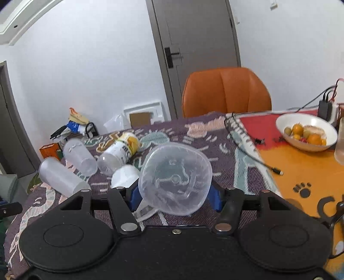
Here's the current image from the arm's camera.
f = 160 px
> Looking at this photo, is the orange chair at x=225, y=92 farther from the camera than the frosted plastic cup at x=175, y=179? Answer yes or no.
Yes
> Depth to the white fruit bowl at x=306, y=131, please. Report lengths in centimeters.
Roughly 33.3 cm.
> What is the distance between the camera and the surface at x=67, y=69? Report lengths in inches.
Somewhere near 59.0 in.
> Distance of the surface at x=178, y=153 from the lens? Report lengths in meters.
Close to 0.132 m.
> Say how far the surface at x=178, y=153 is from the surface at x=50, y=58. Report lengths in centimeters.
234.4 cm or so.
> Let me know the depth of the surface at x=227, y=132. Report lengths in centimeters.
The camera is 44.0 cm from the surface at x=227, y=132.
